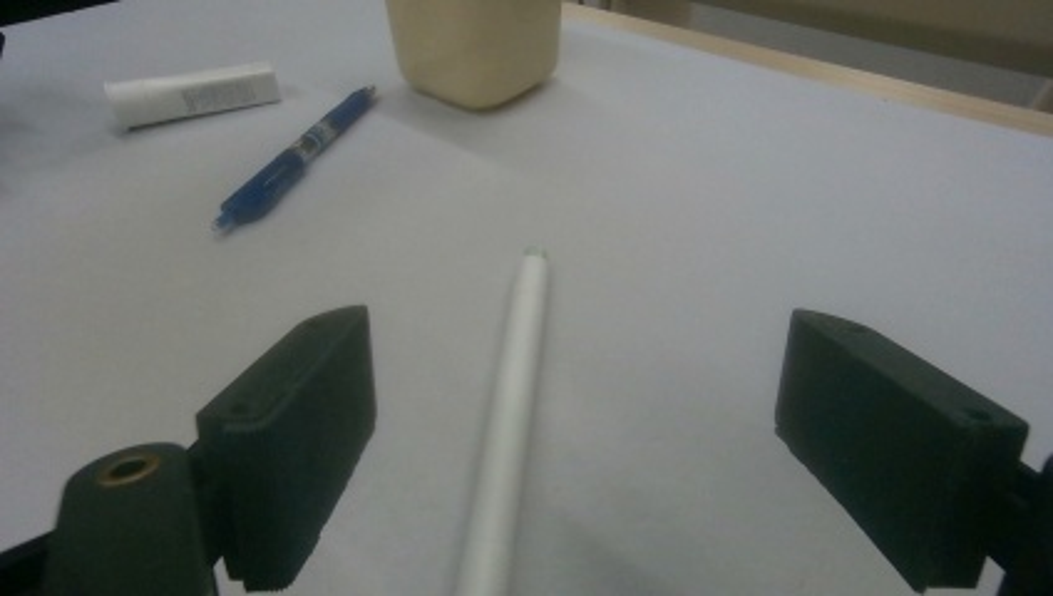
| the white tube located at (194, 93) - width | 2.3 cm |
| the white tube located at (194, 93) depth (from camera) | 31.6 cm |
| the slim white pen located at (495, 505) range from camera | 14.7 cm |
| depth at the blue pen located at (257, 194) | 24.9 cm |
